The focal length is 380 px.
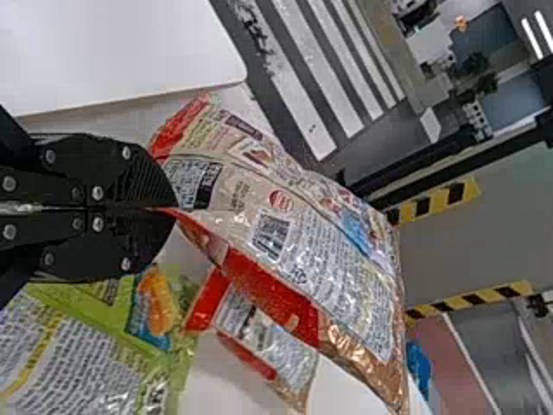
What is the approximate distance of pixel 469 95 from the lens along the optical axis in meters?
12.830

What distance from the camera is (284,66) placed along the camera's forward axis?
8.600ft

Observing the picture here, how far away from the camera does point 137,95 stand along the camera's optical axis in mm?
380

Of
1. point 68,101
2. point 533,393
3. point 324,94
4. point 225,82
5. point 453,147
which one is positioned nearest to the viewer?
point 68,101

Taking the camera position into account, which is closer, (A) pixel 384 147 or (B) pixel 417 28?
(A) pixel 384 147

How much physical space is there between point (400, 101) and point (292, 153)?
149.45 inches

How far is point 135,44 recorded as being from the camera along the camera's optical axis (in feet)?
1.337

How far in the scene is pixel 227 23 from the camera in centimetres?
221.4

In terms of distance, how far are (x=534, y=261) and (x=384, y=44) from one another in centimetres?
520.6

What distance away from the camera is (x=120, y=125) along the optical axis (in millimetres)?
399

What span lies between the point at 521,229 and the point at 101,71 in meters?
2.117

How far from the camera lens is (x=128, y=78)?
38.0 cm

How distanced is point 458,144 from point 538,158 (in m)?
0.375

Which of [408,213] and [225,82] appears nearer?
[225,82]

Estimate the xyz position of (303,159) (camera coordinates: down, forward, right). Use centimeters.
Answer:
(-29.1, 229.7, 16.5)

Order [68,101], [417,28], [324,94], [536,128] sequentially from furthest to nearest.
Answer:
[417,28], [324,94], [536,128], [68,101]

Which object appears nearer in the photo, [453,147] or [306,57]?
[453,147]

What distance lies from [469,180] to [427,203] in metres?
0.246

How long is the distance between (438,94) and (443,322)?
4.456 meters

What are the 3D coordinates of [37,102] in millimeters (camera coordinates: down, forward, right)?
(-82, 296, -186)

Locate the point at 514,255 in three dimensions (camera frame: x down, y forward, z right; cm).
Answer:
(25.5, 195.5, 127.2)

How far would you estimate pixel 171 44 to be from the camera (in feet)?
1.493

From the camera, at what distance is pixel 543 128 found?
1088 millimetres
